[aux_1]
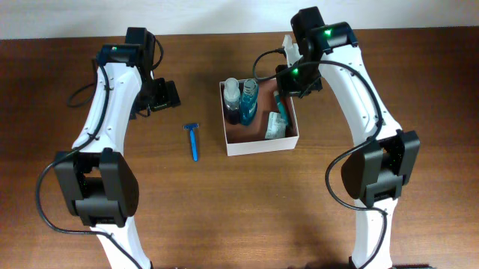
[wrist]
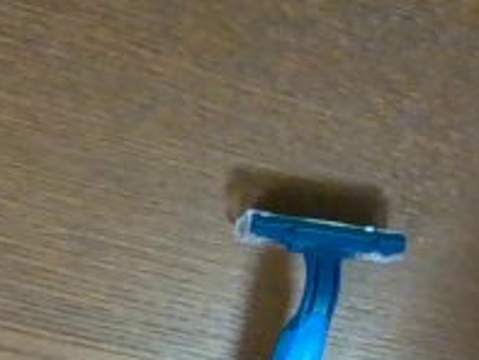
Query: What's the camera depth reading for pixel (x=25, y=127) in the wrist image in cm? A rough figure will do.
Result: 20
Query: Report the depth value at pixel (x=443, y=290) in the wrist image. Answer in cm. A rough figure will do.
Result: 24
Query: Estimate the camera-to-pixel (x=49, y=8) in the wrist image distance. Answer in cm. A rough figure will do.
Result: 19
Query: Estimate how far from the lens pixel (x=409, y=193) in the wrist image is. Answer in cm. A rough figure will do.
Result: 23
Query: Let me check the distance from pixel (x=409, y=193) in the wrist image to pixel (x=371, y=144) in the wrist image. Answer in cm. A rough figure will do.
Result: 2
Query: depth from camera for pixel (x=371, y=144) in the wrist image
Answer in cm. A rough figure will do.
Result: 22
